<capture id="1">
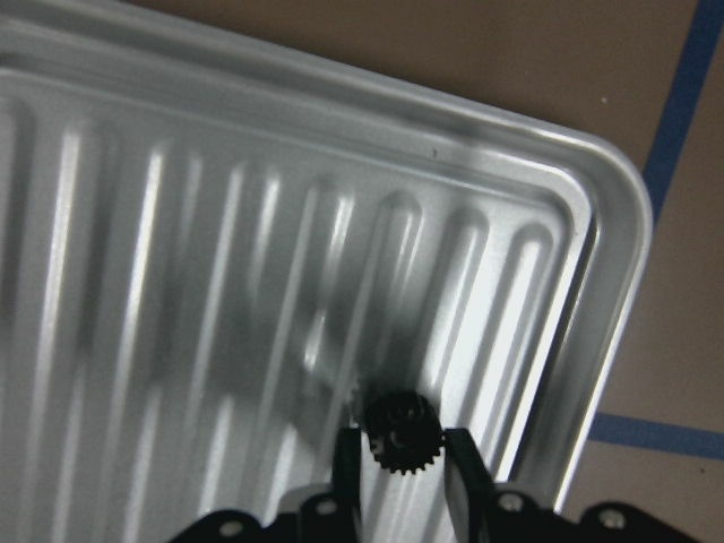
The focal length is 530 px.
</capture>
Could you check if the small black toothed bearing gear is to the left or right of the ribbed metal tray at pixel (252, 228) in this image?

right

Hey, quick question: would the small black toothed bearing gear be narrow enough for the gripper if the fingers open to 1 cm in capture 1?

nope

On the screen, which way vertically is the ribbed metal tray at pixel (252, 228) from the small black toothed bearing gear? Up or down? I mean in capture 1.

up

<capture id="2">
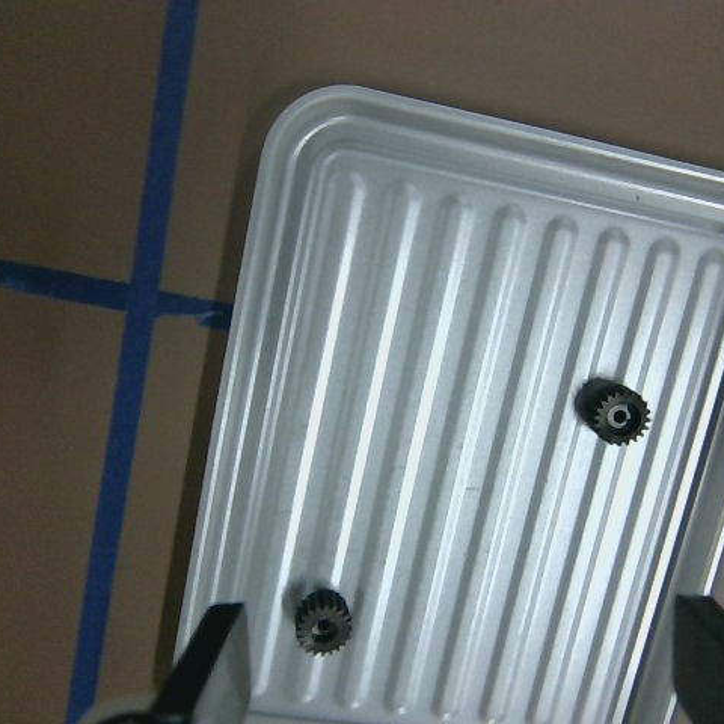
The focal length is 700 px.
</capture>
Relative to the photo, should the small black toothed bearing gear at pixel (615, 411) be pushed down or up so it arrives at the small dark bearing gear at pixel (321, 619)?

down

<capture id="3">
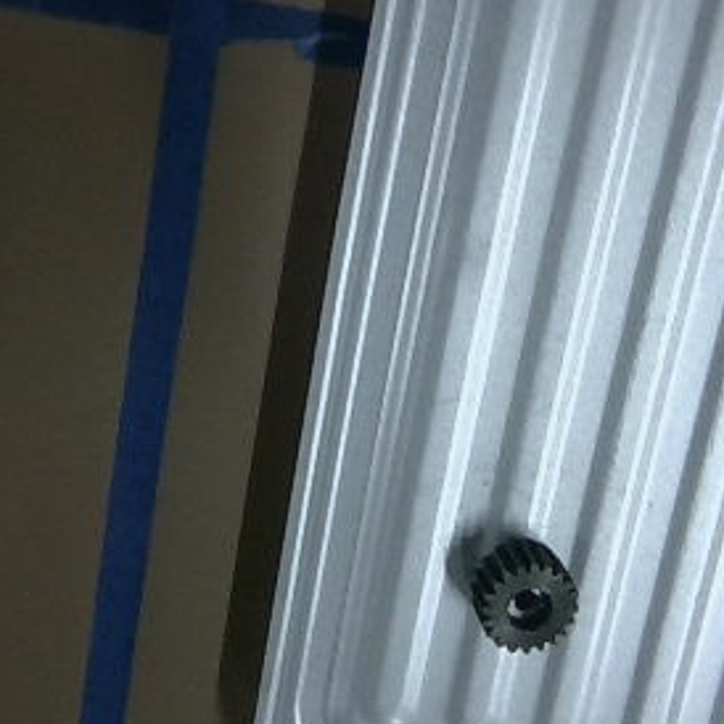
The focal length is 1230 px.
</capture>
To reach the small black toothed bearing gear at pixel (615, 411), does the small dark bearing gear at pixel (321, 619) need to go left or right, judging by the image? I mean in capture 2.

right

